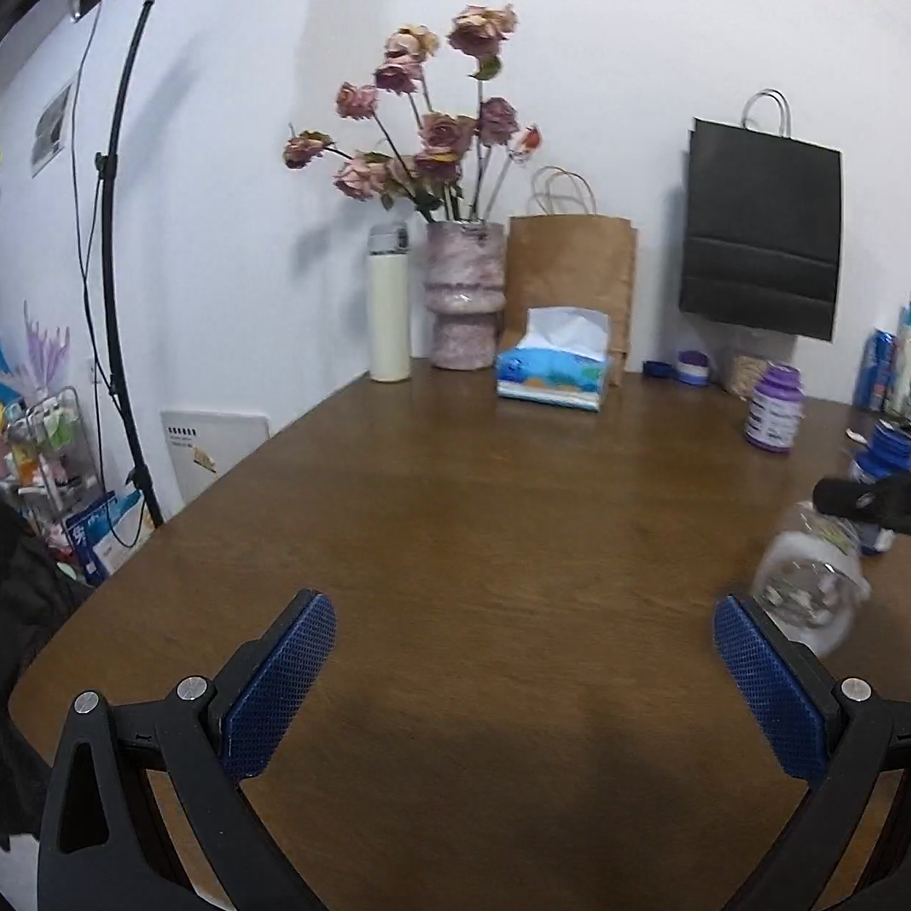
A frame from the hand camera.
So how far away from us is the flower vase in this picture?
60.8 cm
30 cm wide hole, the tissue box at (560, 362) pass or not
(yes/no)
yes
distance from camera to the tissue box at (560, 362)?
54.9 cm
